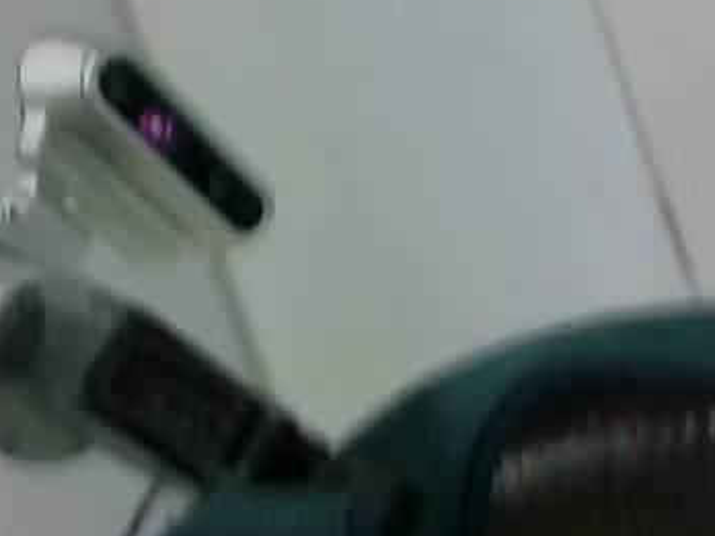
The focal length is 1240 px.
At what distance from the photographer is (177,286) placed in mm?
1422

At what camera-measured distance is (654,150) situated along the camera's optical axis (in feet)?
2.280

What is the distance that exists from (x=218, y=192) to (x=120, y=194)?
2.9cm

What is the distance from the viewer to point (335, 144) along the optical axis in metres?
1.037

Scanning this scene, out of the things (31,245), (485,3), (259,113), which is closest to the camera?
(31,245)

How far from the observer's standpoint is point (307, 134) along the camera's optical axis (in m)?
1.078

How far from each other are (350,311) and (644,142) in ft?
1.606

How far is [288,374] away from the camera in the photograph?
136.0 cm

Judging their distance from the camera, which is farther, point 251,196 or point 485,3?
point 485,3

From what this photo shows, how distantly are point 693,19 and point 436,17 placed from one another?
23.3 cm

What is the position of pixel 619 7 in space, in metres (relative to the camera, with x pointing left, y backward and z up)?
(-0.136, -0.671, 0.136)

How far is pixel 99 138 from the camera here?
34.9cm

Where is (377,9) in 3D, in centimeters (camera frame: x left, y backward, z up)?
(-1.3, -89.3, 18.4)

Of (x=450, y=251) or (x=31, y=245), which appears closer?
(x=31, y=245)

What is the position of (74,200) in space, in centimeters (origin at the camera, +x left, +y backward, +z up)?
(8.3, -36.1, 2.0)

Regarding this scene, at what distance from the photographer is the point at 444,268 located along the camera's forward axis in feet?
3.134

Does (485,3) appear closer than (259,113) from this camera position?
Yes

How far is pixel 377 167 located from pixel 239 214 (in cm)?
61.6

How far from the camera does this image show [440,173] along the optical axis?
905 millimetres

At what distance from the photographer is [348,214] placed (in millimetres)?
1071

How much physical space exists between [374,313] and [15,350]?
31.17 inches

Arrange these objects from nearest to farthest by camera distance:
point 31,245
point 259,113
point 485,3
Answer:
point 31,245, point 485,3, point 259,113

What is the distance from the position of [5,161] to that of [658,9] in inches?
35.32
